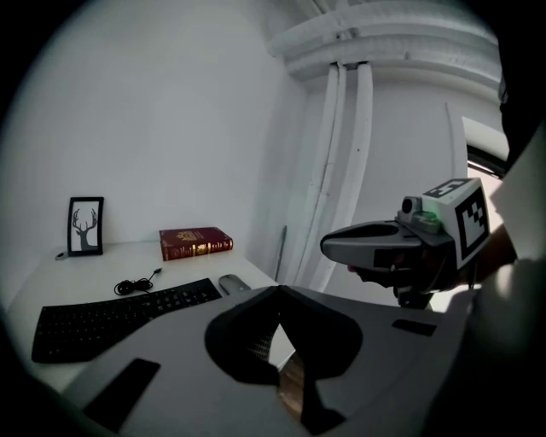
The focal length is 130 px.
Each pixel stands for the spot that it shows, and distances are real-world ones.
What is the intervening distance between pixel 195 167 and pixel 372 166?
91.0cm

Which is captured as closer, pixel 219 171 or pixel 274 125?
pixel 219 171

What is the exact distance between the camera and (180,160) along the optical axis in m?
0.44

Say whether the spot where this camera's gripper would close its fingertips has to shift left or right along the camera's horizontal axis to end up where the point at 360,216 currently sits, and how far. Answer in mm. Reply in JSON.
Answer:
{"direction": "right", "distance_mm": 484}

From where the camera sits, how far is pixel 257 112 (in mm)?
618

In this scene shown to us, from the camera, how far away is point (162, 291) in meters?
0.21

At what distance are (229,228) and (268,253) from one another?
0.44 m

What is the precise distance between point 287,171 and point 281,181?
0.10 meters

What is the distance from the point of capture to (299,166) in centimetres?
95.1

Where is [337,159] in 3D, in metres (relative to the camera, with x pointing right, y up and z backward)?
(0.323, 0.311, -0.588)

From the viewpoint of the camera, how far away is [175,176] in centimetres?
44.6

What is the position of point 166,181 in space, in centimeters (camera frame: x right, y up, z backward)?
(-44.1, 15.7, -42.6)

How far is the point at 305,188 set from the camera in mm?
917

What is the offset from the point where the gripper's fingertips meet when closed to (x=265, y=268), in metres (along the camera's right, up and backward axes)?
(-0.082, -0.362, -0.941)

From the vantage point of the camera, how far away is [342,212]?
567mm

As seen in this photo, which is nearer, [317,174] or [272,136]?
[317,174]

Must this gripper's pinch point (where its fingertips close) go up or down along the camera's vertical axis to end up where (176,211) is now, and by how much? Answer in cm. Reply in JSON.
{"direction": "up", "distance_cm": 9.0}

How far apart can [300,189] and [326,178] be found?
1.097ft

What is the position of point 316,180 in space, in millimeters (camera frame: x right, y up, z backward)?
(227, 209, -654)

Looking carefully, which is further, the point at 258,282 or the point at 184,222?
the point at 184,222

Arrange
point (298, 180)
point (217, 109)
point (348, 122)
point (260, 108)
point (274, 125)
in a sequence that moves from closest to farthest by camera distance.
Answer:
1. point (217, 109)
2. point (348, 122)
3. point (260, 108)
4. point (274, 125)
5. point (298, 180)

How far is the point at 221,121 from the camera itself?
50.6 centimetres

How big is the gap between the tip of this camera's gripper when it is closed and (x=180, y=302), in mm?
257

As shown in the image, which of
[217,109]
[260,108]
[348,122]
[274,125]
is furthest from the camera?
[274,125]

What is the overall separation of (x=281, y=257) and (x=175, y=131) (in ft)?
3.59

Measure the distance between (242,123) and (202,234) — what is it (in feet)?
1.97

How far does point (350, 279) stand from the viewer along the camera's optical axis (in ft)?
2.28
